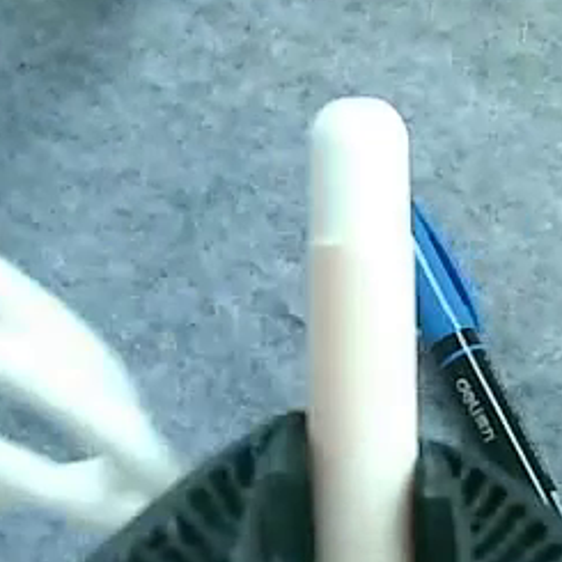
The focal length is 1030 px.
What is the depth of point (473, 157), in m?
0.260
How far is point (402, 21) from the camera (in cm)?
27.9
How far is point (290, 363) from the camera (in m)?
0.235
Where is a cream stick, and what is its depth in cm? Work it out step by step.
Pixel: (356, 262)
Endpoints: (313, 453), (416, 452)
Size in the image = √((416 − 313)² + (453 − 452)²) = 103 px
True size ≈ 1.2 cm
Distance = focal length × true size ÷ size in the image = 1030 × 1.2 ÷ 103 = 12.0 cm
